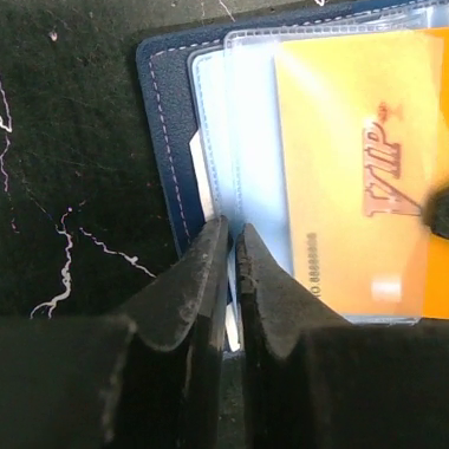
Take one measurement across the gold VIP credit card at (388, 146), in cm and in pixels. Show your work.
Actual size ≈ 8.3 cm
Edge pixels: (388, 33), (388, 314)
Size in the image = 314 - 33 = 281 px
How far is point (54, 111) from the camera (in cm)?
13.2
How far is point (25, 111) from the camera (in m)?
0.130
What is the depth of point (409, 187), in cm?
14.2
